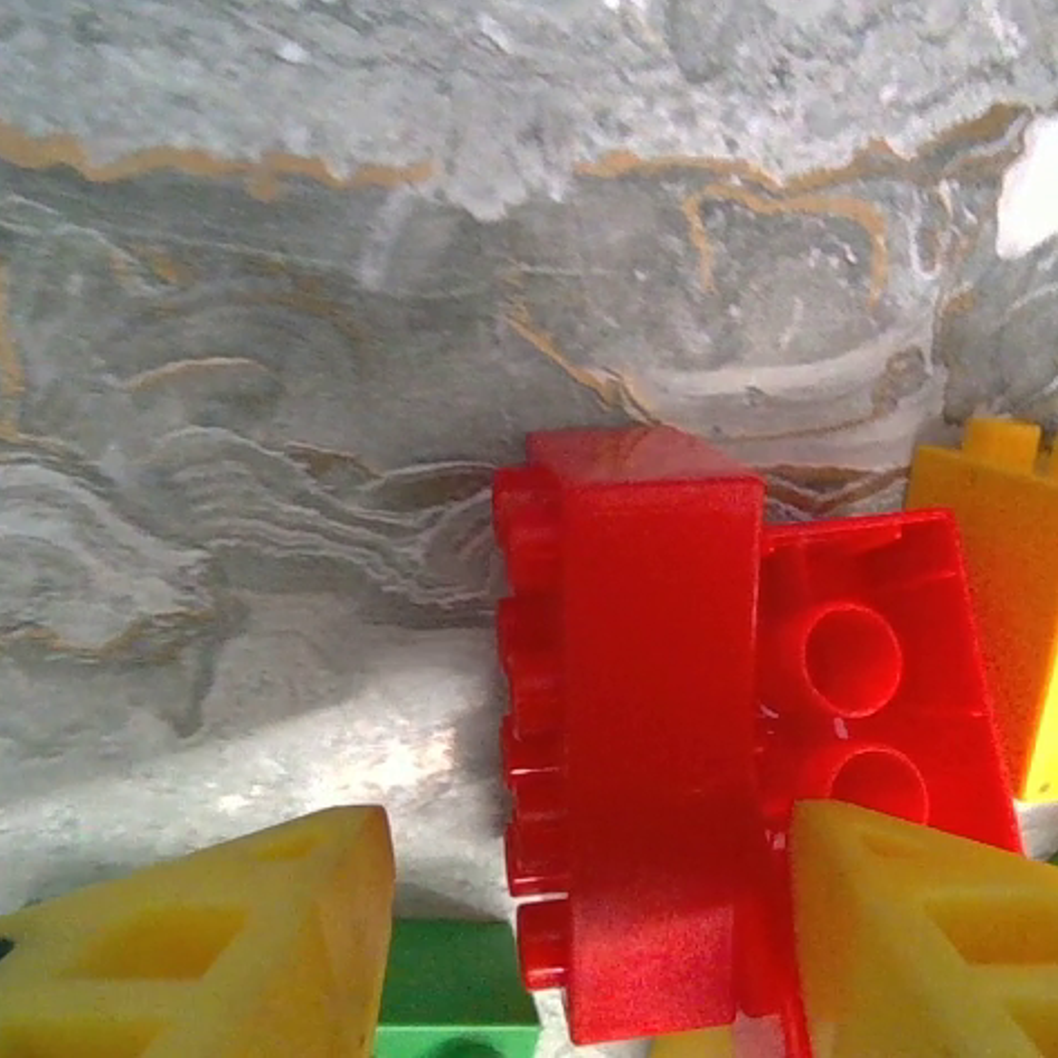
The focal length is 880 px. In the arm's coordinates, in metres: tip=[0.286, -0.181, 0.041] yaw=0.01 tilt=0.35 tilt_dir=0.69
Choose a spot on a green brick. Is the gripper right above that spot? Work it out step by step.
Green brick: at (455, 996)
Where the gripper would land: (584, 852)
Error right in the image ≈ -0.012 m
Error up in the image ≈ -0.029 m
Image right, in the arm's axes = (cos(yaw), sin(yaw)) = (cos(0.01), sin(0.01)) = (1.000, 0.010)
Image up, in the arm's axes = (-sin(yaw), cos(yaw)) = (-0.010, 1.000)
Move = error right × image right + error up × image up = -0.012 × (1.000, 0.010) + (-0.029) × (-0.010, 1.000) = (-0.012, -0.029) m
New position = tip + move = (0.286, -0.181) + (-0.012, -0.029) = (0.274, -0.210) m
Distance to move = √((-0.012)² + (-0.029)²) = 0.031 m
Lined up (within 0.02 m)? 0.031 ≥ 0.02, so no
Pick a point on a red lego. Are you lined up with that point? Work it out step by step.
Red lego: at (712, 667)
Where the gripper would land: (584, 852)
Error right in the image ≈ 0.011 m
Error up in the image ≈ 0.022 m
Image right, in the arm's axes = (cos(yaw), sin(yaw)) = (cos(0.01), sin(0.01)) = (1.000, 0.010)
Image up, in the arm's axes = (-sin(yaw), cos(yaw)) = (-0.010, 1.000)
Move = error right × image right + error up × image up = 0.011 × (1.000, 0.010) + 0.022 × (-0.010, 1.000) = (0.011, 0.022) m
New position = tip + move = (0.286, -0.181) + (0.011, 0.022) = (0.297, -0.159) m
Distance to move = √(0.011² + 0.022²) = 0.025 m
Lined up (within 0.02 m)? 0.025 ≥ 0.02, so no
